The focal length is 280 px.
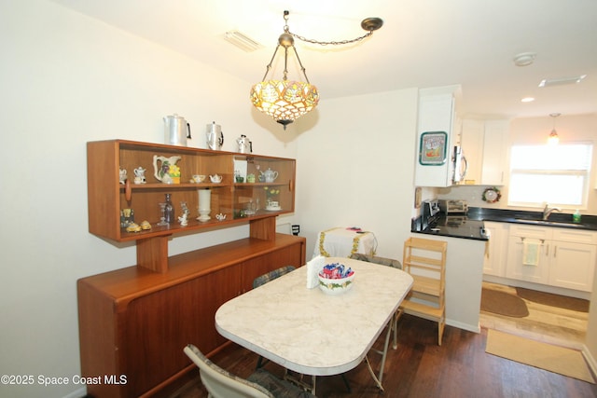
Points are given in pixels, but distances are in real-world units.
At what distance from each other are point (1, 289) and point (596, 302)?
4257mm

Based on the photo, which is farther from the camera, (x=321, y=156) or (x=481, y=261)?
(x=321, y=156)

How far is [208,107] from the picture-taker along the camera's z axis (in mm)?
2609

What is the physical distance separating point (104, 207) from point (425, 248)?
277 cm

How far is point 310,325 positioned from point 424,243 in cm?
200

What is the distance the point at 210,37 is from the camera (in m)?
2.03

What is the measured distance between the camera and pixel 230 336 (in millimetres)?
1289

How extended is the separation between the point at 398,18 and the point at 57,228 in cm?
247

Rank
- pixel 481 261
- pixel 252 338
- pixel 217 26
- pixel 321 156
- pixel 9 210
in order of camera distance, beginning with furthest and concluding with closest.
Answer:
pixel 321 156 → pixel 481 261 → pixel 217 26 → pixel 9 210 → pixel 252 338

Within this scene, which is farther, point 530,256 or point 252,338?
point 530,256

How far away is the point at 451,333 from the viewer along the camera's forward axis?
281 cm

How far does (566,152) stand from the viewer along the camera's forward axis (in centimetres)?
402

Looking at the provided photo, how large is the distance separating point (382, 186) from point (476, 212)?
2.31m

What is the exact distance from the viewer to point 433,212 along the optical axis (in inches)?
160

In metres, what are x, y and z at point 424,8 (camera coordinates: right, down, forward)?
(0.71, -1.07, 1.58)

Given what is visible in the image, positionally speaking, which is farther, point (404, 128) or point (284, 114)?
point (404, 128)

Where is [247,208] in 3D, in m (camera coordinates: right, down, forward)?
(-0.52, 0.10, 2.86)

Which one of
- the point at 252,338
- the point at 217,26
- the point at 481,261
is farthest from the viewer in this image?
the point at 481,261

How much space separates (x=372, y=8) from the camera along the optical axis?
159 centimetres

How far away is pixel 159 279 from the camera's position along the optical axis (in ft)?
6.24

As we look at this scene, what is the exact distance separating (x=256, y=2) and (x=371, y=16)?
2.24ft

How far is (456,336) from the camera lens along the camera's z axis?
2758mm

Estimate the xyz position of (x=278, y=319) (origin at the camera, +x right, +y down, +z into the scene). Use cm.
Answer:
(-10, 61, 142)
